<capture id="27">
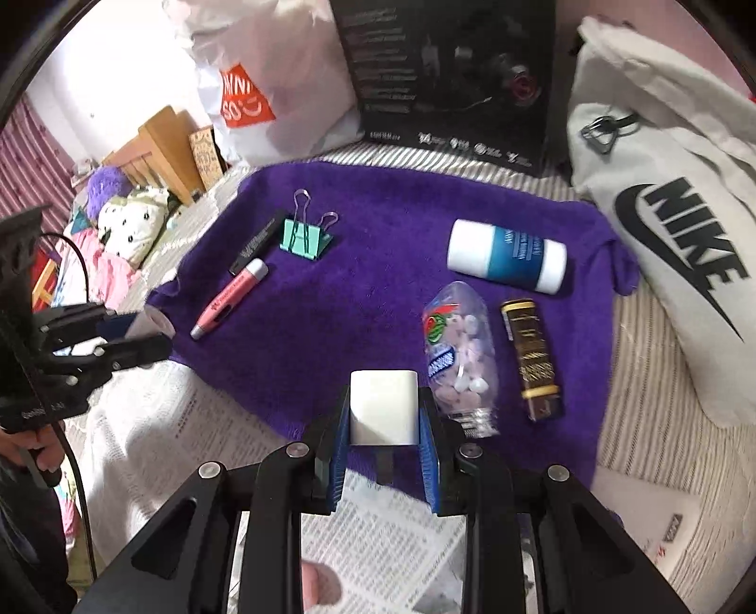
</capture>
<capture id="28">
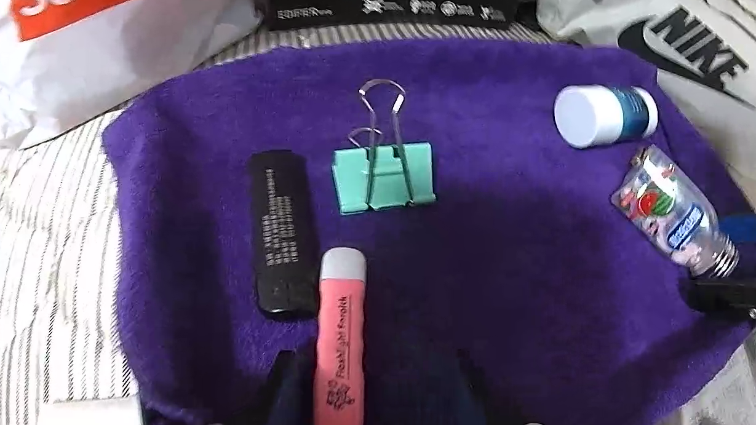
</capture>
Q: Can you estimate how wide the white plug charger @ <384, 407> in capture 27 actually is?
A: about 25 millimeters
